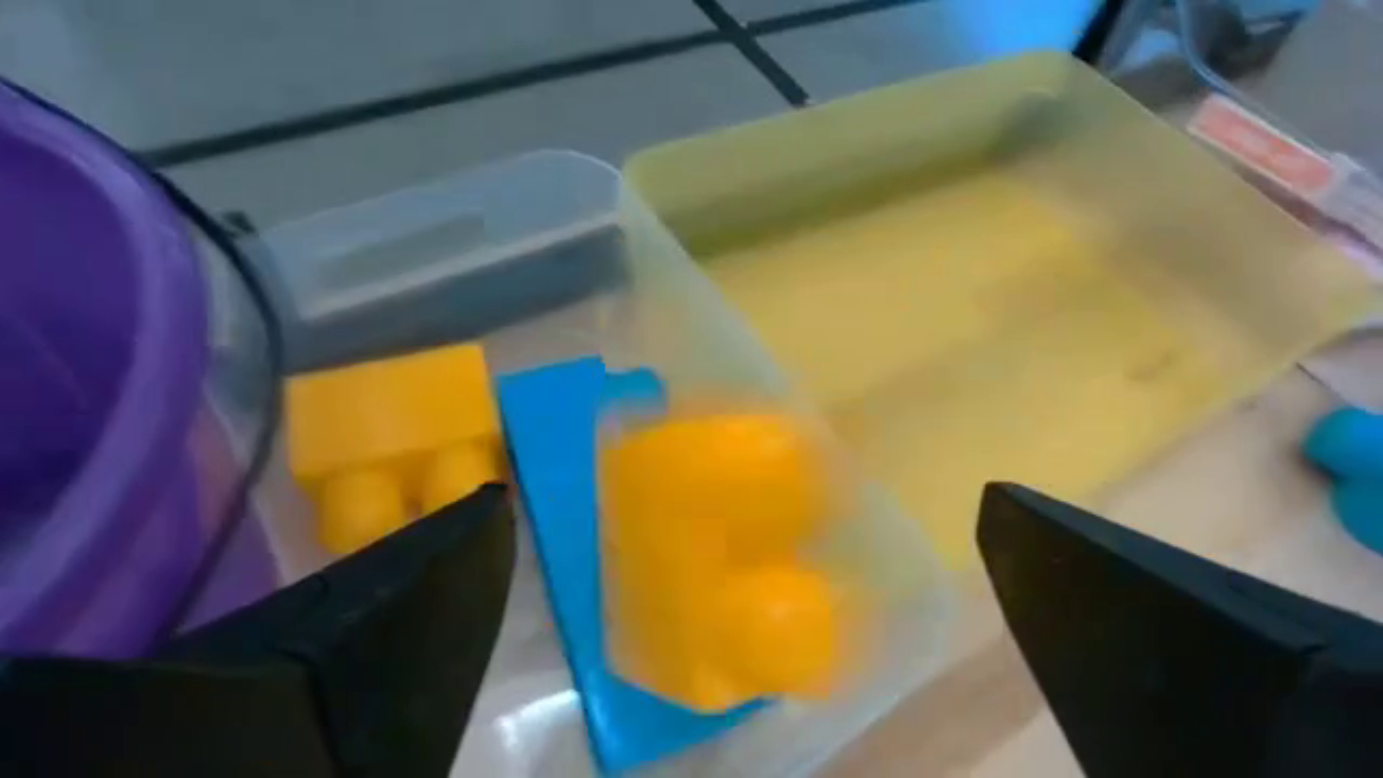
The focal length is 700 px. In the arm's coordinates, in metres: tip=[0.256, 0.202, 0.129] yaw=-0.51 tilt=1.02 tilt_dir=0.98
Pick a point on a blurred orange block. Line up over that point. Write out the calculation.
Blurred orange block: pixel (714, 556)
Going straight down, the gripper lands at: (707, 655)
Offset right in the image ~ 0.001 m
Offset up in the image ~ 0.021 m
Image right, in the arm's axes = (cos(yaw), sin(yaw)) = (cos(-0.51), sin(-0.51)) = (0.873, -0.488)
Image up, in the arm's axes = (-sin(yaw), cos(yaw)) = (0.488, 0.873)
Move = offset right * image right + offset up * image up = 0.001 * (0.873, -0.488) + 0.021 * (0.488, 0.873) = (0.011, 0.018) m
Target = tip + move = (0.256, 0.202) + (0.011, 0.018) = (0.267, 0.220) m
Distance to move = sqrt(0.011**2 + 0.018**2) = 0.021 m
Lined up before moving (within 0.02 m)? 0.021 >= 0.02, so no
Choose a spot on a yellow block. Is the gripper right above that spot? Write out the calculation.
Yellow block: pixel (390, 433)
Going straight down, the gripper lands at: (707, 655)
Offset right in the image ~ -0.096 m
Offset up in the image ~ 0.073 m
Image right, in the arm's axes = (cos(yaw), sin(yaw)) = (cos(-0.51), sin(-0.51)) = (0.873, -0.488)
Image up, in the arm's axes = (-sin(yaw), cos(yaw)) = (0.488, 0.873)
Move = offset right * image right + offset up * image up = -0.096 * (0.873, -0.488) + 0.073 * (0.488, 0.873) = (-0.048, 0.111) m
Target = tip + move = (0.256, 0.202) + (-0.048, 0.111) = (0.208, 0.313) m
Distance to move = sqrt((-0.048)**2 + 0.111**2) = 0.121 m
Lined up (within 0.02 m)? 0.121 >= 0.02, so no
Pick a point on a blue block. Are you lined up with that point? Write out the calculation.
Blue block: pixel (567, 467)
Going straight down, the gripper lands at: (707, 655)
Offset right in the image ~ -0.040 m
Offset up in the image ~ 0.065 m
Image right, in the arm's axes = (cos(yaw), sin(yaw)) = (cos(-0.51), sin(-0.51)) = (0.873, -0.488)
Image up, in the arm's axes = (-sin(yaw), cos(yaw)) = (0.488, 0.873)
Move = offset right * image right + offset up * image up = -0.040 * (0.873, -0.488) + 0.065 * (0.488, 0.873) = (-0.003, 0.076) m
Target = tip + move = (0.256, 0.202) + (-0.003, 0.076) = (0.253, 0.278) m
Distance to move = sqrt((-0.003)**2 + 0.076**2) = 0.076 m
Lined up (within 0.02 m)? 0.076 >= 0.02, so no
